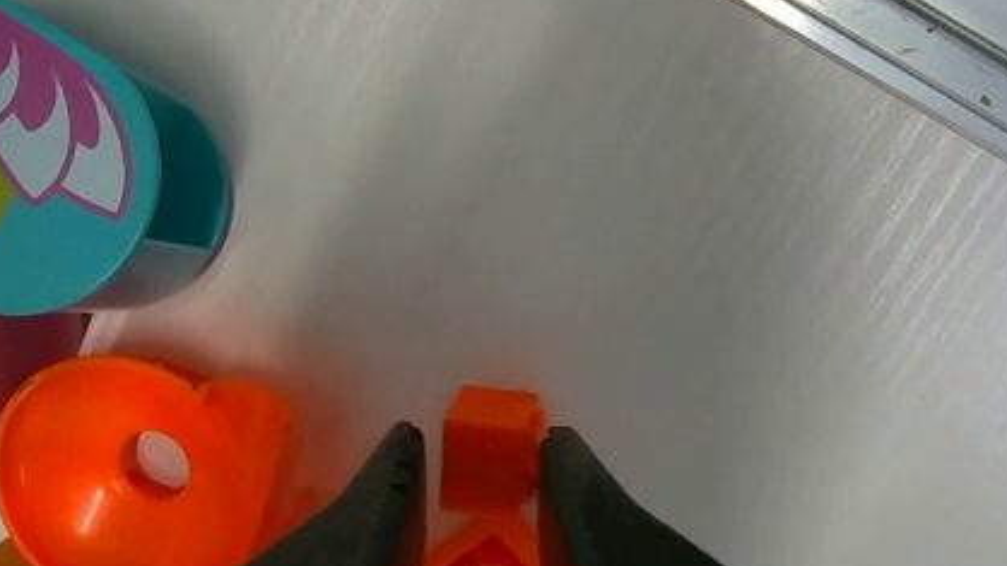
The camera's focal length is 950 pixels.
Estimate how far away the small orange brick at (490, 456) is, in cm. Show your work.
True span ≈ 2.0 cm
Edges: (485, 512), (498, 388)
Span in the image = √((498 - 485)² + (512 - 388)²) = 125 px
Depth = focal length · true span / span in the image = 950 · 2.0 / 125 = 15.2 cm
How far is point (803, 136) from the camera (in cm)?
14.0
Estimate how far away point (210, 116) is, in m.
0.154
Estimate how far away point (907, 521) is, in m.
0.151
